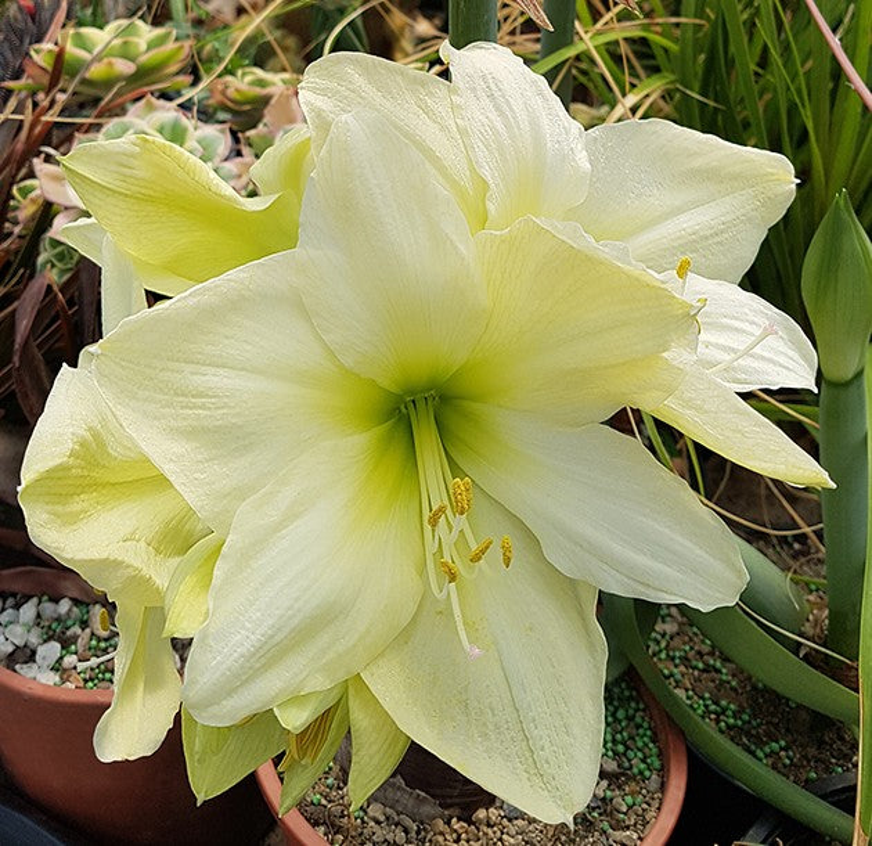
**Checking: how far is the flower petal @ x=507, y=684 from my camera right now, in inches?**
~16.8 in.

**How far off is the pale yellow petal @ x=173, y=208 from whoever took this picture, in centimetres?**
~43.2 cm.

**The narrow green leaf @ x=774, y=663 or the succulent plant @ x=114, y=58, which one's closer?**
The narrow green leaf.

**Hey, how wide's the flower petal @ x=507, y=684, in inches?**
~2.3 in.

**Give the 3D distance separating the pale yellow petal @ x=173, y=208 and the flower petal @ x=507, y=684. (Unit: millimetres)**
~150 mm.

